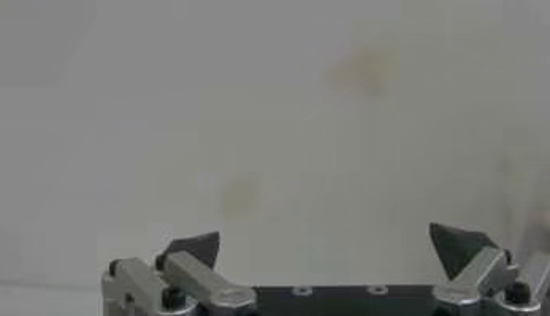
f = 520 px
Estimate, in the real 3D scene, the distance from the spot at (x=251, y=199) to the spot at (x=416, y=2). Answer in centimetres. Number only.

34.3

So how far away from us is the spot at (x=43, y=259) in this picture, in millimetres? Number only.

712

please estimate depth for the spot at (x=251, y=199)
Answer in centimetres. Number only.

71.0

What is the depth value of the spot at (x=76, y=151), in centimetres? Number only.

69.5

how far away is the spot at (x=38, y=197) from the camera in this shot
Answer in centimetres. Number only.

70.1

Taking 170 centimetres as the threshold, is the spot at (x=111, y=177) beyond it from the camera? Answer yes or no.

No

